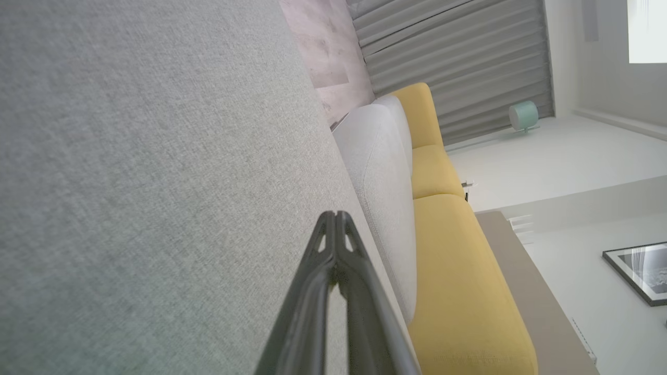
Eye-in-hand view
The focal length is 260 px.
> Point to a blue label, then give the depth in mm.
I don't see a blue label.
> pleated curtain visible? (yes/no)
Yes.
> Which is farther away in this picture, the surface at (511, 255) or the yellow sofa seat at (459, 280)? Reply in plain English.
Out of the surface at (511, 255) and the yellow sofa seat at (459, 280), the one further from the camera is the surface at (511, 255).
